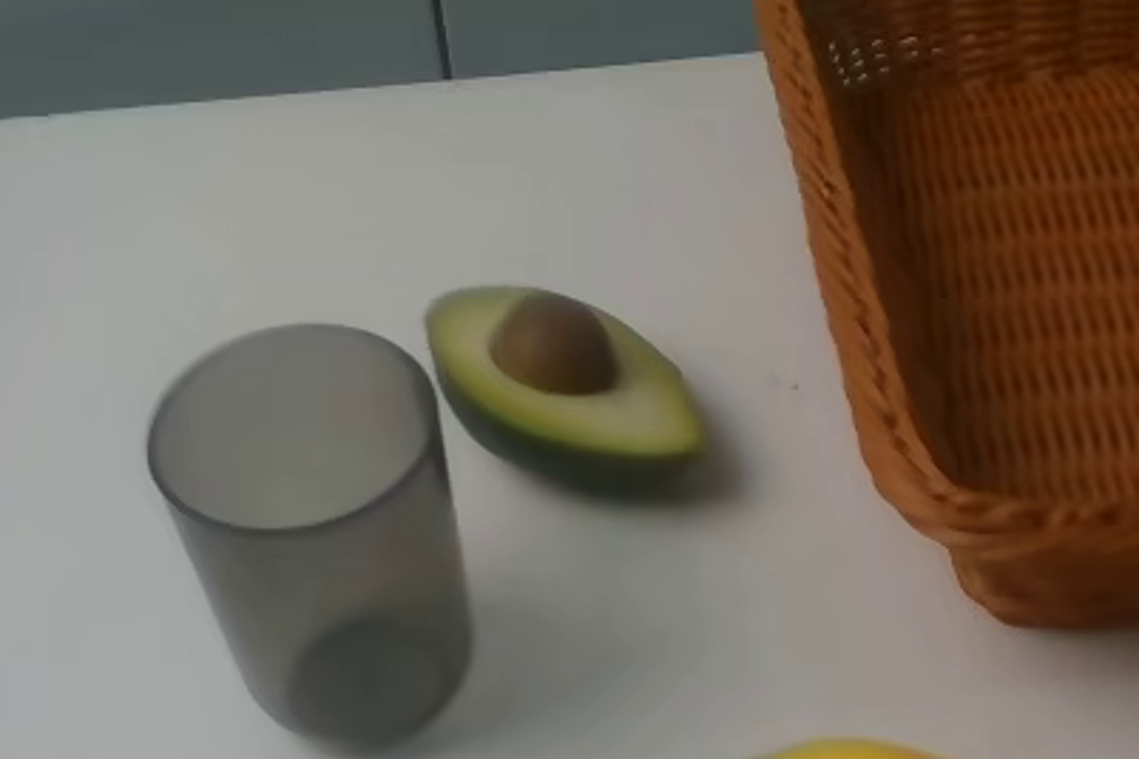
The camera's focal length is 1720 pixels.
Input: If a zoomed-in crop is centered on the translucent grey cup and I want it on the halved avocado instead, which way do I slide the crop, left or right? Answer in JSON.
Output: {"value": "right"}
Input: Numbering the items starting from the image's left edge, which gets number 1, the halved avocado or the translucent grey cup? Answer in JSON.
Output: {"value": "the translucent grey cup"}
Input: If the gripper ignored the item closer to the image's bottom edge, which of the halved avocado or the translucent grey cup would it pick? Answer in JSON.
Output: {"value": "the halved avocado"}
